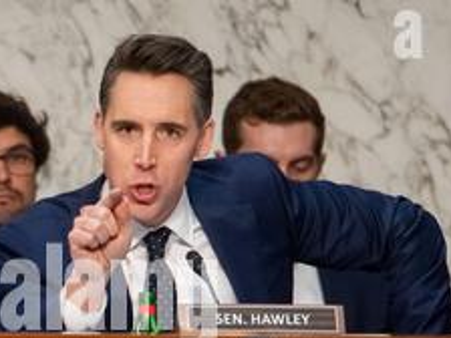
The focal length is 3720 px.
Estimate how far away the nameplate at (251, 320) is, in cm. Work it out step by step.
Edge pixels: (178, 318), (345, 318)
Physical span across the view ≈ 30.6 cm
Span in the image = 345 - 178 = 167 px
Distance = focal length · physical span / span in the image = 3720 · 30.6 / 167 = 681.6 cm
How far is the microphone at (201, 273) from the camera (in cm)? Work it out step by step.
Edge pixels: (194, 250), (216, 303)
Physical span across the view ≈ 11.9 cm
Span in the image = √((216 - 194)² + (303 - 250)²) = 57 px
Distance = focal length · physical span / span in the image = 3720 · 11.9 / 57 = 776.6 cm
